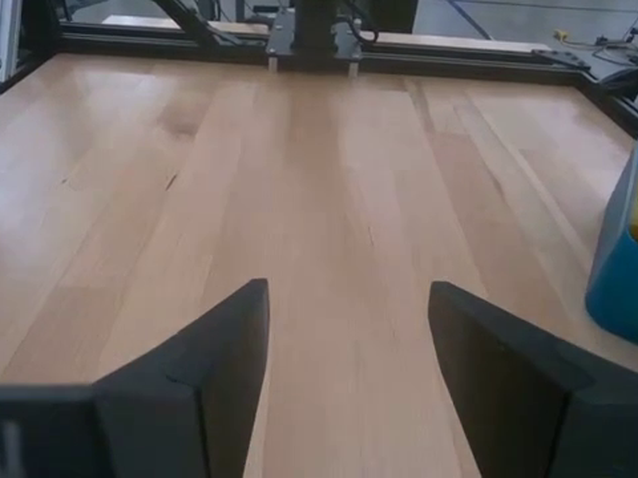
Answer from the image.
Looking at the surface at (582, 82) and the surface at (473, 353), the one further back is the surface at (582, 82).
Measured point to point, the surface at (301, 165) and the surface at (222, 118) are 12 cm apart.
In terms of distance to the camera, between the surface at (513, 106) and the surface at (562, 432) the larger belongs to the surface at (513, 106).
